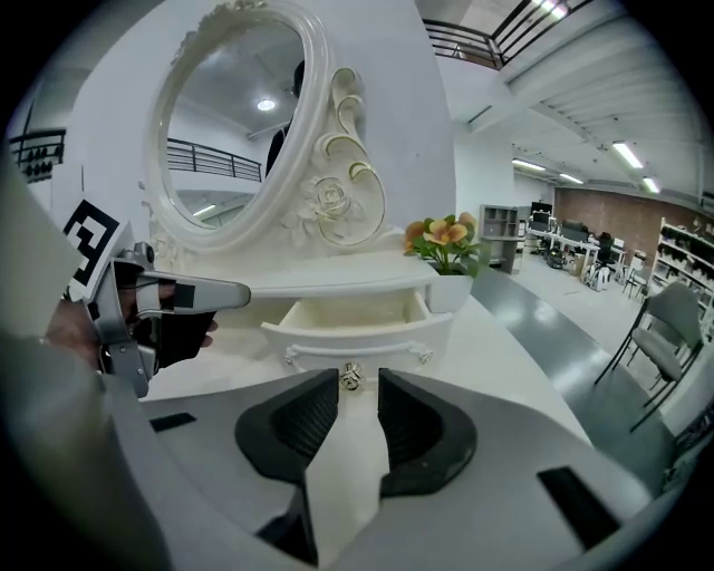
the drawer @ (355, 316) distance from viewpoint: 206mm
pixel (324, 181) distance from viewpoint: 232mm
pixel (269, 321) distance from viewpoint: 285mm
pixel (434, 235) distance from viewpoint: 217mm
